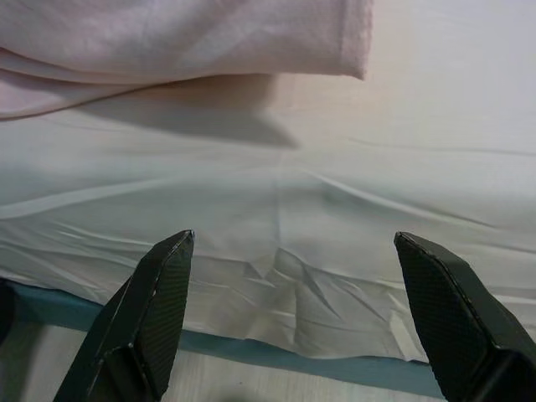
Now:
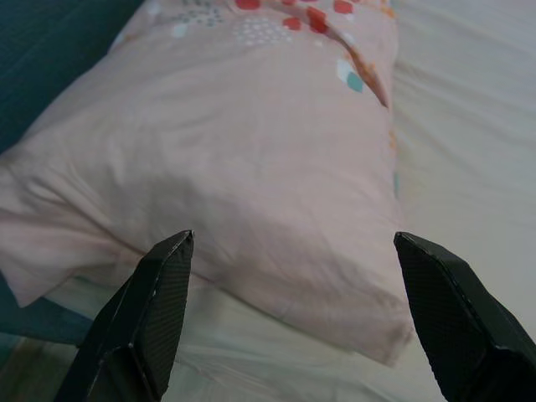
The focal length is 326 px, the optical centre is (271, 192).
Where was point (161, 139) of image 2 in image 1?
out of view
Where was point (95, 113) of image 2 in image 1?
out of view
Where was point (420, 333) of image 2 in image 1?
on the gripper
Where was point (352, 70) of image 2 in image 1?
out of view
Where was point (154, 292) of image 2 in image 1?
on the gripper
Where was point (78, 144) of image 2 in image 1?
out of view
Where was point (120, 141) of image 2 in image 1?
out of view
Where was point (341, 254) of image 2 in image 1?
out of view
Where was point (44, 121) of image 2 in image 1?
out of view
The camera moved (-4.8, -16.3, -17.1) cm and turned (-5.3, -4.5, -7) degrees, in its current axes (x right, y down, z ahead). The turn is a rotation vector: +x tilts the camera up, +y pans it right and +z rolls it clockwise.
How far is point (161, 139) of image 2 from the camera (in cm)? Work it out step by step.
In image 1: out of view, so can't triangulate
Depth by eye ≈ 23.7 cm
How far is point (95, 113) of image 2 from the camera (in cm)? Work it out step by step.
In image 1: out of view, so can't triangulate
Depth by eye ≈ 25.1 cm
